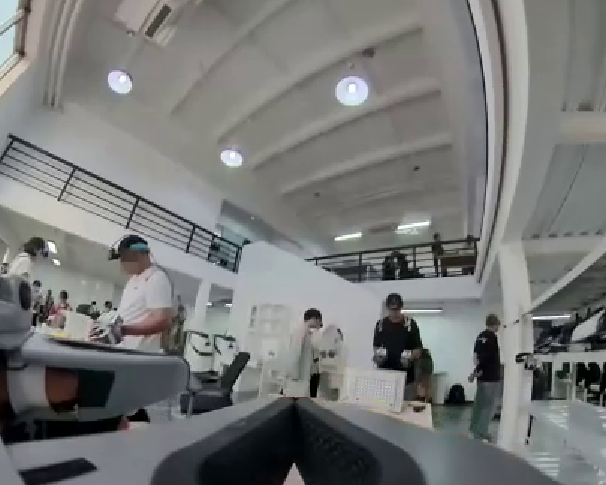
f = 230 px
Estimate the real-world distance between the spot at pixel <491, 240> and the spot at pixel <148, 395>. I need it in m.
about 3.72 m
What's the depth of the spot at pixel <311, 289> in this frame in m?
about 4.15 m
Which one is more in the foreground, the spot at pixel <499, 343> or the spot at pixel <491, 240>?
the spot at pixel <499, 343>
